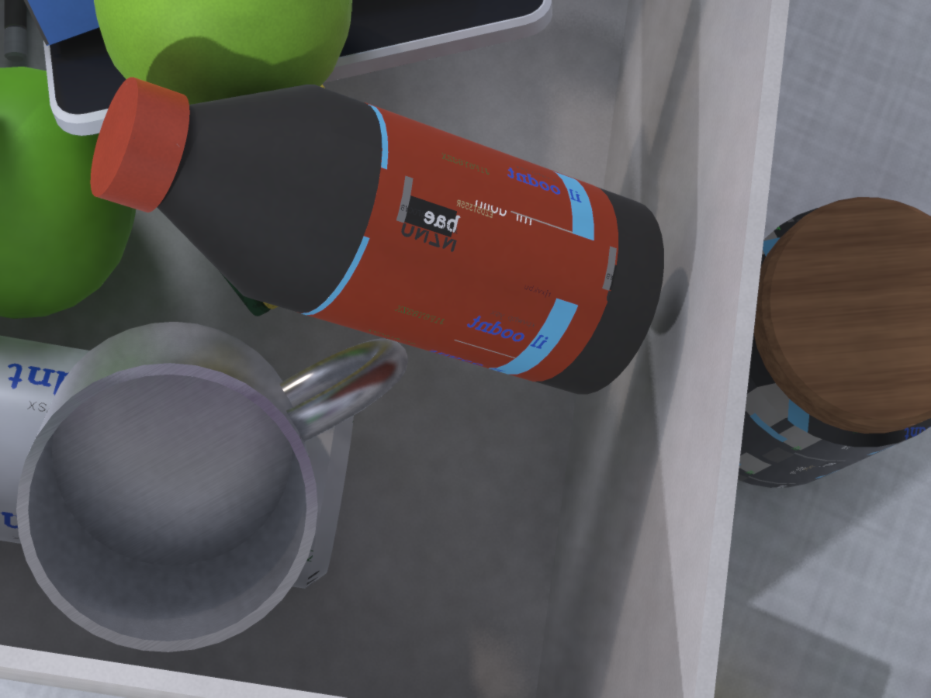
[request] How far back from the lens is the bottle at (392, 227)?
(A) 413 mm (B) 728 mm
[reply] (A)
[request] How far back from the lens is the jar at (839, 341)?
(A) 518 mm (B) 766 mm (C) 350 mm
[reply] (A)
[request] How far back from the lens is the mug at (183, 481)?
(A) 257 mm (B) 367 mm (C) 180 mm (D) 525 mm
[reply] (D)
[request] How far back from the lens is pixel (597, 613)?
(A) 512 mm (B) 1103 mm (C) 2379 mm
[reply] (A)
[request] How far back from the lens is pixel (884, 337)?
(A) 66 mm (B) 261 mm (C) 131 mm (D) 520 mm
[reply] (D)
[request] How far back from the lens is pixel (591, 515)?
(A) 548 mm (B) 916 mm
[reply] (A)
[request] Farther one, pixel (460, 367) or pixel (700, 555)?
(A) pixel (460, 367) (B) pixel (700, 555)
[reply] (A)
